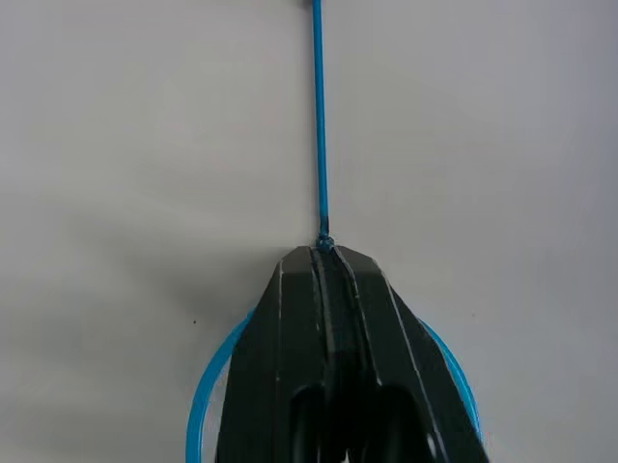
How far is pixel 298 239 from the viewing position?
11.0 centimetres

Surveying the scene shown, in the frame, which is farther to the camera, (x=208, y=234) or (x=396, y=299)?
(x=208, y=234)

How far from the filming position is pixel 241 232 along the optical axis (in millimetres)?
109

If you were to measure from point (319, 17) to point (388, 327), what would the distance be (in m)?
0.087

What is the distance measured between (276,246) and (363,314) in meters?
0.050

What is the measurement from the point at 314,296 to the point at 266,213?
0.153ft

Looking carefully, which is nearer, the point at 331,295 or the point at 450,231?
the point at 331,295

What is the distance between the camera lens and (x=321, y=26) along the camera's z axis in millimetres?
106

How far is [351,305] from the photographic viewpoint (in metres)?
0.067

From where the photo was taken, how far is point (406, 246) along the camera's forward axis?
0.112 metres

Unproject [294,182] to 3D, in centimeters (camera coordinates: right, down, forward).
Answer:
(-0.4, -1.4, 10.9)

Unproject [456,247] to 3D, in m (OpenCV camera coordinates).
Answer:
(0.044, 0.005, 0.114)

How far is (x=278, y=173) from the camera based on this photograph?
0.356 ft

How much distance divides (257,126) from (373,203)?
0.130ft

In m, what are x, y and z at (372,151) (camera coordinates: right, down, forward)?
(0.018, -0.023, 0.109)

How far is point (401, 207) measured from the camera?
0.111 meters

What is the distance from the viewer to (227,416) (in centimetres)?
5.6

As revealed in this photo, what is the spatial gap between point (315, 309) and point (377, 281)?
0.014 m

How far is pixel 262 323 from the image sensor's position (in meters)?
0.063
